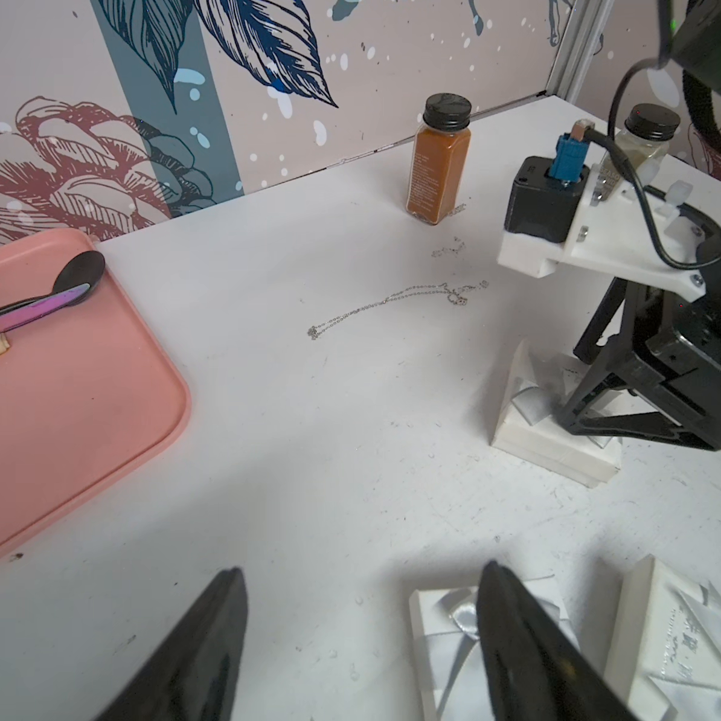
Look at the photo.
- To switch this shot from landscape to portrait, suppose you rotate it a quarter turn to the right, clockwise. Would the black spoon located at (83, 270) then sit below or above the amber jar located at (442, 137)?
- Above
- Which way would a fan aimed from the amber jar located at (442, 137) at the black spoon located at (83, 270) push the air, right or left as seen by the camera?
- Left
